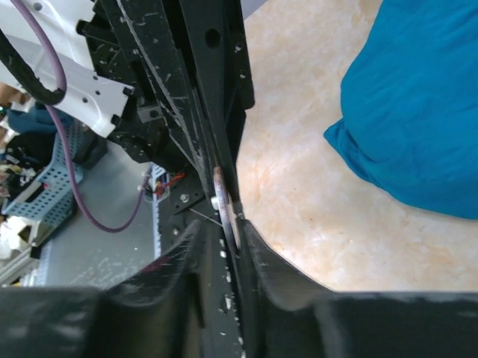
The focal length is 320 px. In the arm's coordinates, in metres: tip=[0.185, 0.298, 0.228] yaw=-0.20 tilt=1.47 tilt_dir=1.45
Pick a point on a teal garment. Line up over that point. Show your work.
Teal garment: pixel (439, 134)
Going straight down, the gripper lands at: (364, 306)
Offset right in the image ≈ 0.105 m
Offset up in the image ≈ 0.117 m
Image right, in the arm's axes = (cos(yaw), sin(yaw)) = (cos(-0.20), sin(-0.20)) = (0.980, -0.199)
Image up, in the arm's axes = (-sin(yaw), cos(yaw)) = (0.199, 0.980)
Move = offset right × image right + offset up × image up = 0.105 × (0.980, -0.199) + 0.117 × (0.199, 0.980) = (0.126, 0.094) m
Goal = tip + move = (0.185, 0.298) + (0.126, 0.094) = (0.311, 0.392) m
Length of the move = √(0.126² + 0.094²) = 0.157 m
Lined up before the move (within 0.02 m)? 0.157 ≥ 0.02, so no
